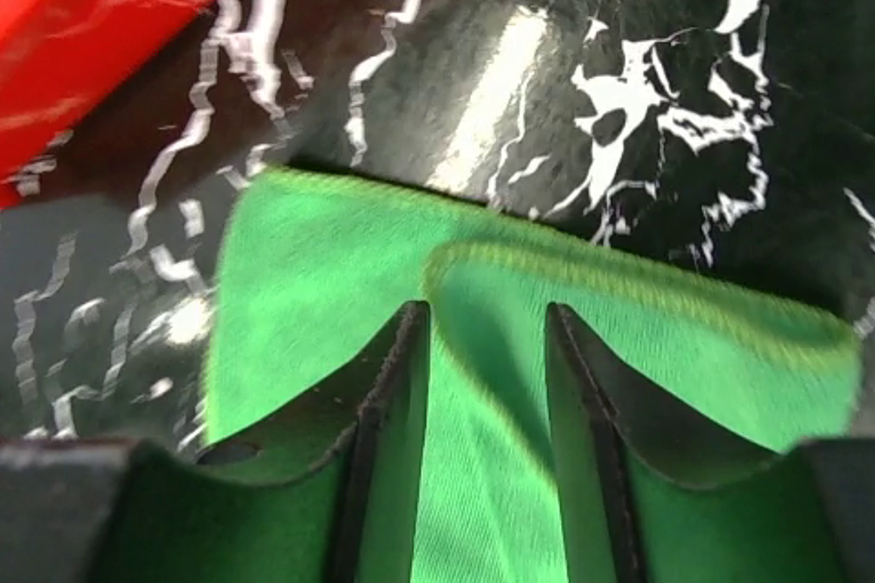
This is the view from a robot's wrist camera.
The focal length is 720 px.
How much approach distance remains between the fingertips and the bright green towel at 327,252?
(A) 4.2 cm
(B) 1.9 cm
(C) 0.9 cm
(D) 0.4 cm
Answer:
A
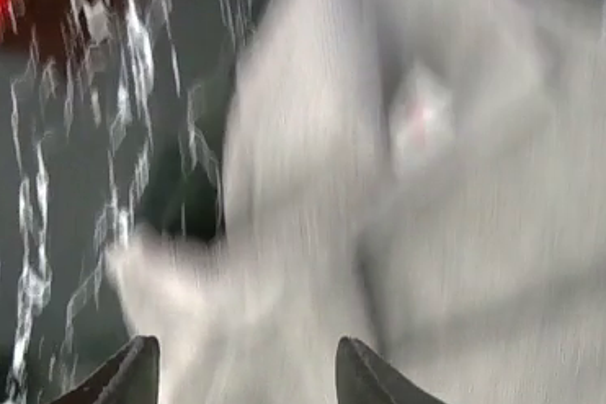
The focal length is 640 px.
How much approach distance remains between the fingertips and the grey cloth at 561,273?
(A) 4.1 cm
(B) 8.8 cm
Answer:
B
